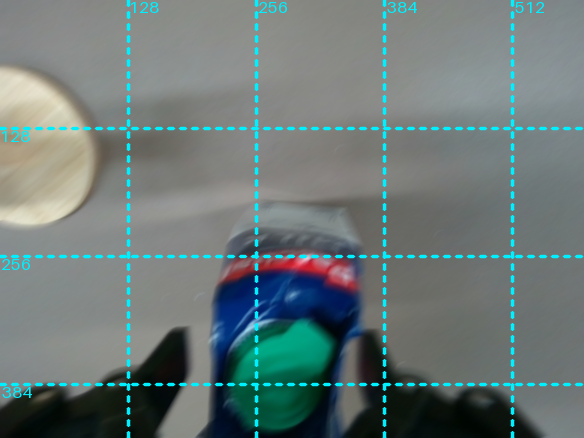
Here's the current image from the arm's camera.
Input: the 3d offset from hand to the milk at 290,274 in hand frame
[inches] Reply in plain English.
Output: 0.4 inches to the right, 1.9 inches up and 1.4 inches back.
